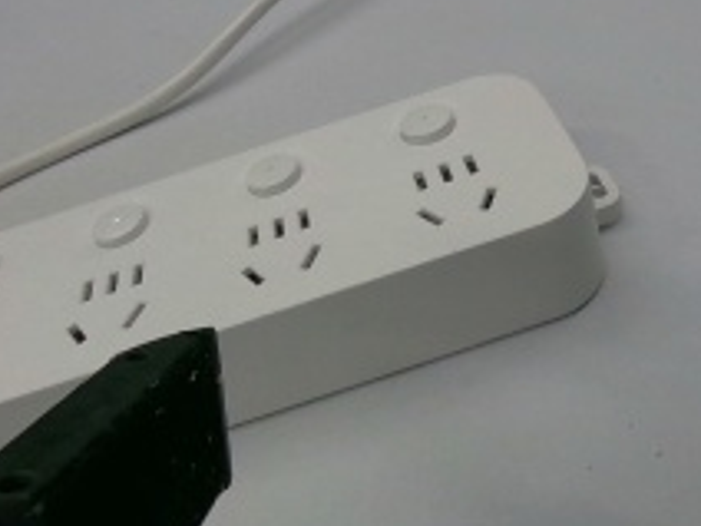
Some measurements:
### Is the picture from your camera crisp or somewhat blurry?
Somewhat blurry

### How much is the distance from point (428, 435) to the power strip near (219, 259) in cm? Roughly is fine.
Best guess: 6 cm.

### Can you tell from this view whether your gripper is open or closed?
No, can't tell from this view

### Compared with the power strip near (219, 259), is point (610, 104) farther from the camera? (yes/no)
Yes.

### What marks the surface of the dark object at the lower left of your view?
Small pale specks

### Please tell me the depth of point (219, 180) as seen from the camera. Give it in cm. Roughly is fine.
20 cm.

